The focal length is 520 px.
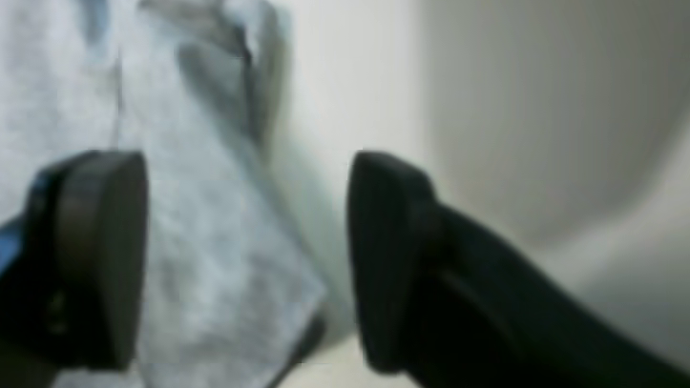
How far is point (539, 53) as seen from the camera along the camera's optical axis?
8.43 inches

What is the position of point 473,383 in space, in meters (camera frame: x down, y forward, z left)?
(0.026, 0.073, -0.017)

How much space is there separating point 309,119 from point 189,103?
2.03 inches

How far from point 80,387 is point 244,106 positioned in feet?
0.46

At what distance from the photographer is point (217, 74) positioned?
0.23m

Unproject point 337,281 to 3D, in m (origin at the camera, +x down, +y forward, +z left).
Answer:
(0.033, 0.200, 0.004)

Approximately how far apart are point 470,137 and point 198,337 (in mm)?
129

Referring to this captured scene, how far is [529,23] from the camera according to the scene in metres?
0.22

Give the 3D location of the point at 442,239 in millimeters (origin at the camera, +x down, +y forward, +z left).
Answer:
(7, 82, -14)

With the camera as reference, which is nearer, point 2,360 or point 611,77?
point 2,360

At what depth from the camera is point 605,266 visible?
188 millimetres

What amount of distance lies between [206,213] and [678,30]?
181 millimetres

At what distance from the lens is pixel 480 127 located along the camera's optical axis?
210 millimetres

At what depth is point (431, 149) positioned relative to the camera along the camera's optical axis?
8.28 inches

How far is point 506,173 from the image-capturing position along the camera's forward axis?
202 mm

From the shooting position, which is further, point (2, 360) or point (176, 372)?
point (176, 372)

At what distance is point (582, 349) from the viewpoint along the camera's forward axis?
64 mm

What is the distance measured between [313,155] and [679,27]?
13.3 centimetres

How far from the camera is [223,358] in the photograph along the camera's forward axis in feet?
0.64

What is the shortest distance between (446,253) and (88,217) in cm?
5.5
